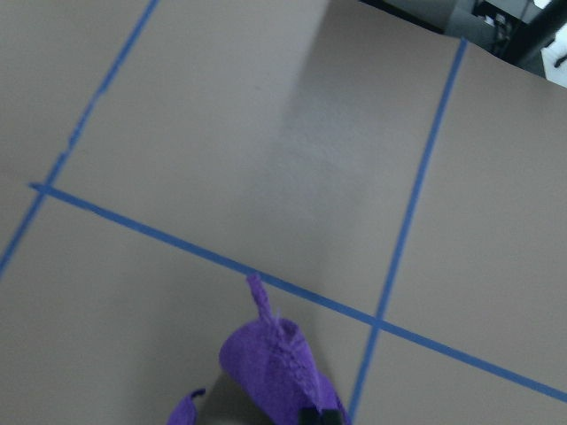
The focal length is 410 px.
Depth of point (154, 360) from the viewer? The z-distance from the camera to point (154, 360) is 42.7 cm.
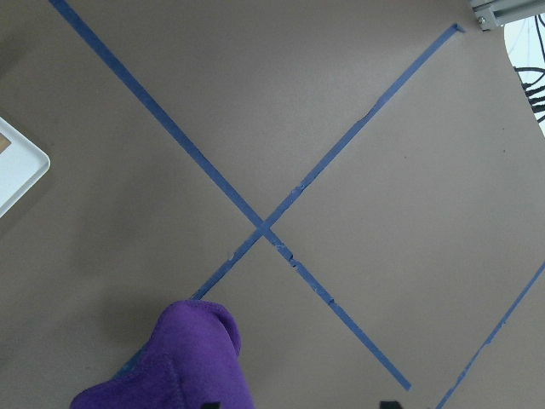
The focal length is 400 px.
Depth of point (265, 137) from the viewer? The z-distance from the camera to point (265, 137) is 40.0 cm.
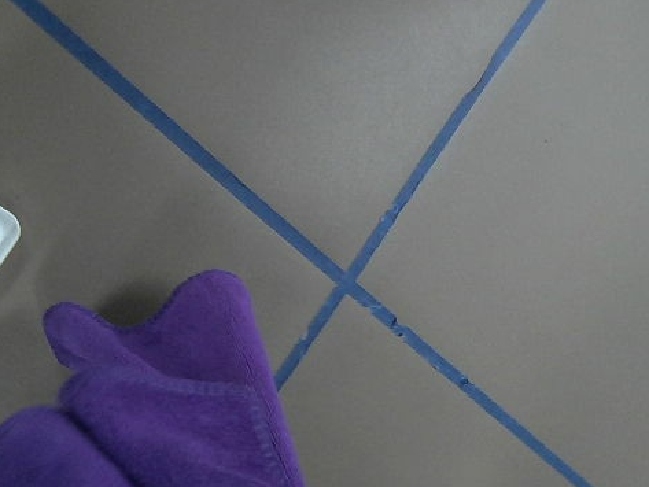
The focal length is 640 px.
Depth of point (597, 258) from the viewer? The z-distance from the camera to point (597, 258) is 53.5 cm.
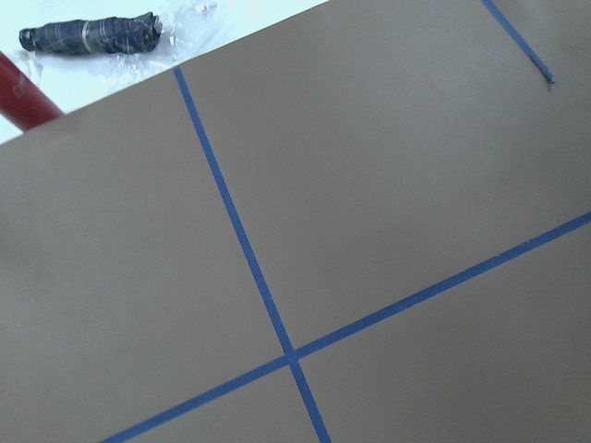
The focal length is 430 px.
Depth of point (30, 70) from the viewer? The z-distance from the camera to point (30, 70) is 73.8 cm.
